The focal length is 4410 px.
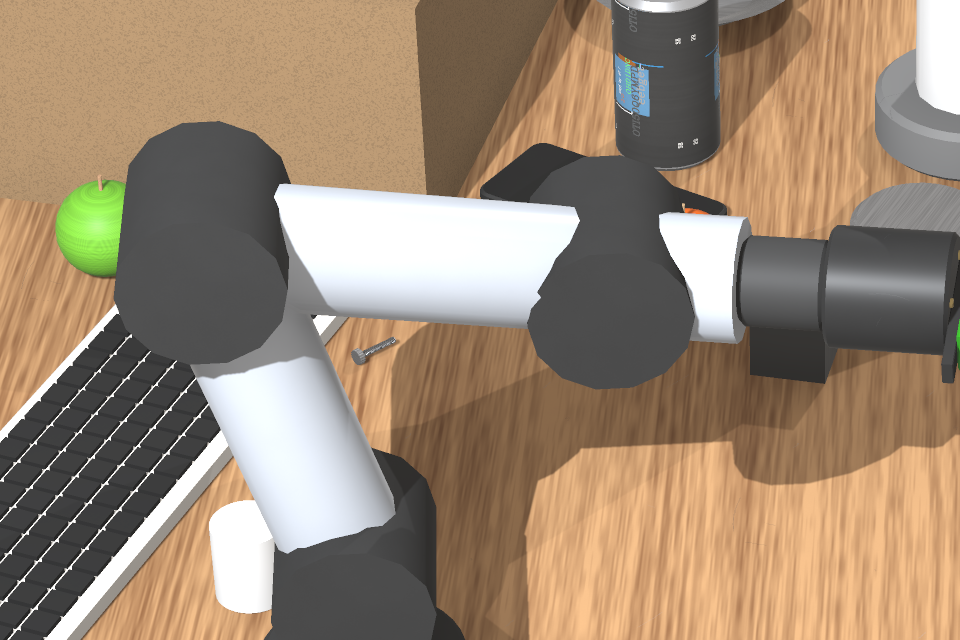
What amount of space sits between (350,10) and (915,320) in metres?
0.536

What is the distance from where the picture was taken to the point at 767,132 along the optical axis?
2788mm

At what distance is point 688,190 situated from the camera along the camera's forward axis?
273.7 centimetres

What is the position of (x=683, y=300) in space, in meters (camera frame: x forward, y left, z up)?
(2.222, -0.102, 0.010)

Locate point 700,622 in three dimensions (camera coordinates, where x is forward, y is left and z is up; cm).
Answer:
(238.4, -11.9, -16.4)

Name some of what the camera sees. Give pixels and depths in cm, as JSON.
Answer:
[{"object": "bolt", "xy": [361, 354], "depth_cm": 259.3}]

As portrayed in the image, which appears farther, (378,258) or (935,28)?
(935,28)

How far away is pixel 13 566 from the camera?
95.49 inches

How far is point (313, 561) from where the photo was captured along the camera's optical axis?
2232mm

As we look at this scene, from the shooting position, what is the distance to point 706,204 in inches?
106.62

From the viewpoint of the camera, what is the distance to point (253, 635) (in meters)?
2.393

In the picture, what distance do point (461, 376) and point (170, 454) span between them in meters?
0.187

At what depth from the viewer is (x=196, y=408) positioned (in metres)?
2.541

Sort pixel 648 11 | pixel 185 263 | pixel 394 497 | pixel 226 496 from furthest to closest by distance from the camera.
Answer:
pixel 648 11 > pixel 226 496 > pixel 394 497 > pixel 185 263

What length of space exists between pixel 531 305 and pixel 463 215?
58 mm

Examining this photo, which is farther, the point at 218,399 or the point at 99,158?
the point at 99,158

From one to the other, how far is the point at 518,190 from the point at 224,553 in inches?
16.97

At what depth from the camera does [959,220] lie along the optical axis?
2.632 m
